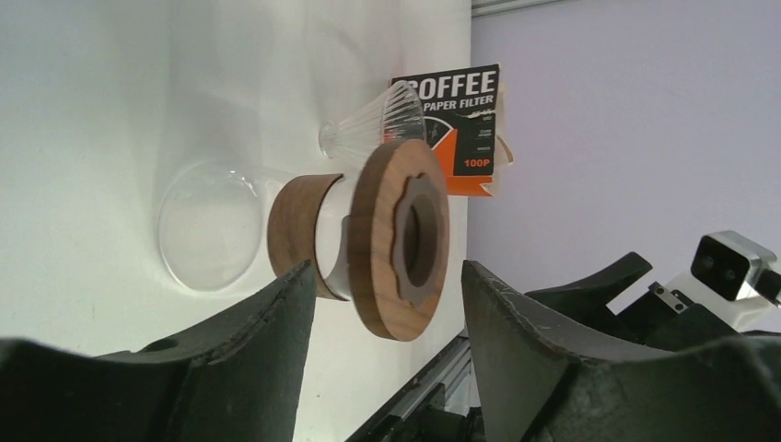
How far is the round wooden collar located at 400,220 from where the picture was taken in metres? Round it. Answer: 0.17 meters
